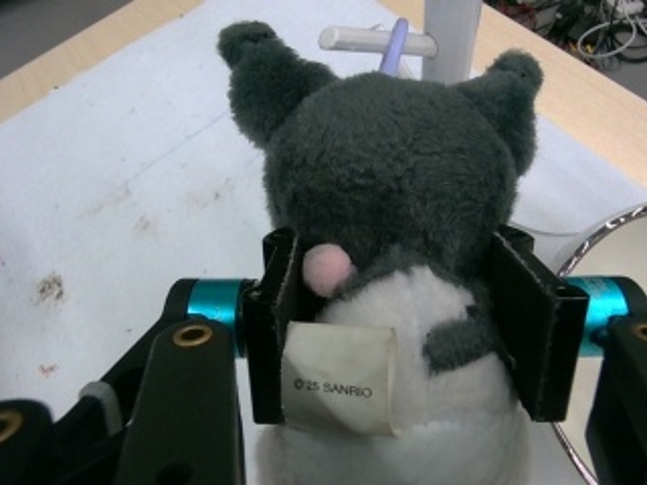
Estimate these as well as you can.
<question>I want to know how far the point at (464, 154) is from the camera.
a. 0.081 m
b. 0.312 m
c. 0.199 m
d. 0.127 m</question>
<answer>a</answer>
<question>Report the depth value at the point at (249, 184).
a. 0.820 m
b. 0.507 m
c. 0.313 m</question>
<answer>c</answer>
<question>What distance is the point at (455, 407) from the camera at?
a. 0.021 m
b. 0.032 m
c. 0.049 m
d. 0.073 m</question>
<answer>d</answer>
<question>Okay, the point at (94, 265) versus the point at (267, 95): which one's closer to the camera?
a. the point at (267, 95)
b. the point at (94, 265)</question>
<answer>a</answer>
<question>I want to know how far the point at (275, 281) is from the camera.
a. 0.187 m
b. 0.121 m
c. 0.078 m</question>
<answer>c</answer>
